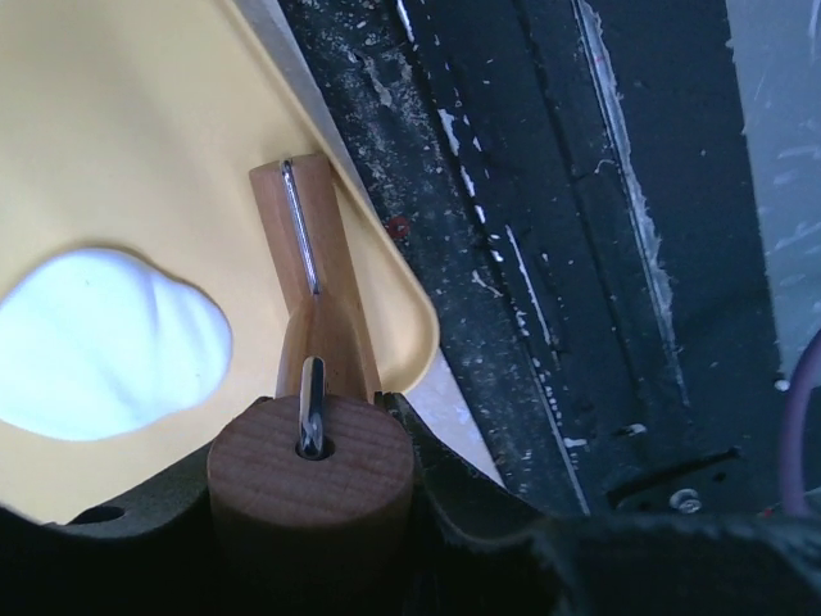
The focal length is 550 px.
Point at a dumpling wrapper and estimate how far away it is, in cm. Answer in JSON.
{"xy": [103, 344], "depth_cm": 24.1}
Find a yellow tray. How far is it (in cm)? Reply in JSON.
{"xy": [3, 116], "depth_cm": 20.8}
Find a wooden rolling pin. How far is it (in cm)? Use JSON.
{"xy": [322, 308], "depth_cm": 18.8}
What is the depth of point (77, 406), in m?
0.251
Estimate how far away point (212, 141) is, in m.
0.217
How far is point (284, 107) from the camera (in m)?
0.214
